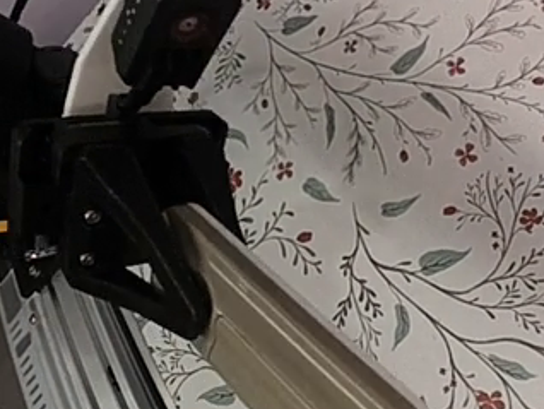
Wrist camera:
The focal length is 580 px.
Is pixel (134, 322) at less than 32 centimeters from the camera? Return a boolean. false
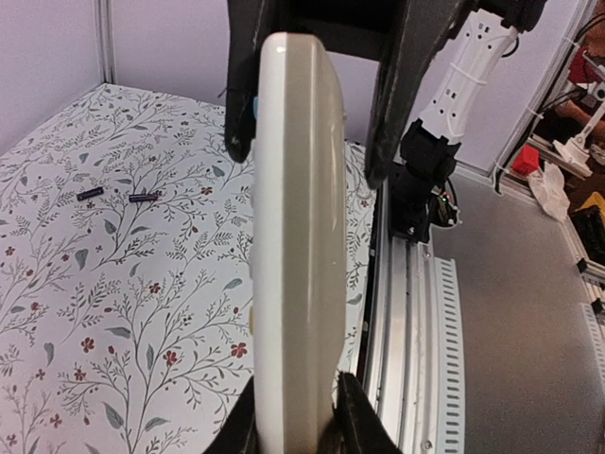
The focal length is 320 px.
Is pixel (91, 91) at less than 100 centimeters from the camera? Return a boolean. true
